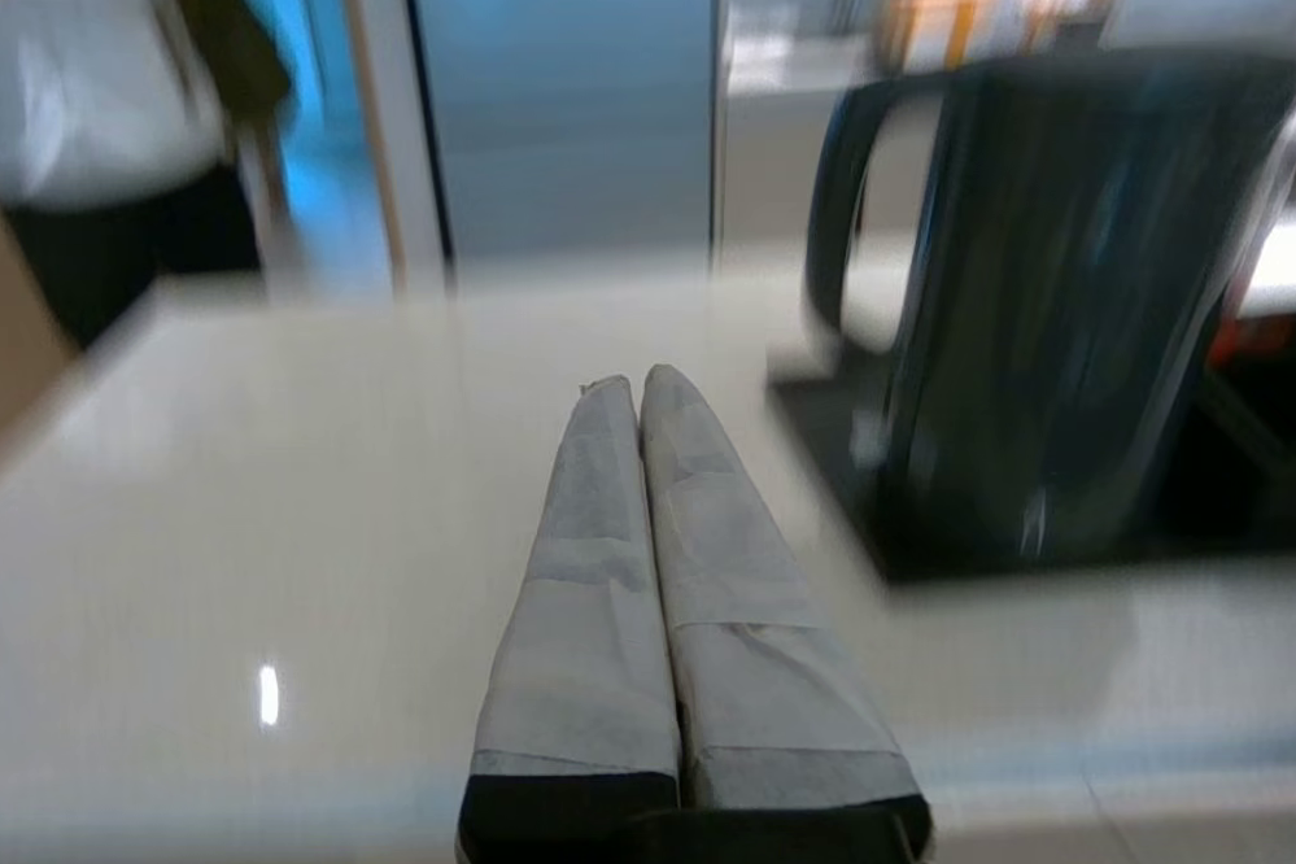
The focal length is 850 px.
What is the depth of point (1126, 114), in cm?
32.6
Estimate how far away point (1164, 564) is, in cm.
43.6
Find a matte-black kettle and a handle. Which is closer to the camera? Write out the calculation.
Matte-black kettle: pixel (1103, 147), depth ≈ 33.4 cm
Handle: pixel (865, 101), depth ≈ 37.4 cm
Comparison: 33.4 < 37.4
Closer: matte-black kettle
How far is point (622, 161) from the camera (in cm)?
204.1
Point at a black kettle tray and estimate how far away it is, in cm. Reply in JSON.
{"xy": [1275, 481], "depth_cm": 41.6}
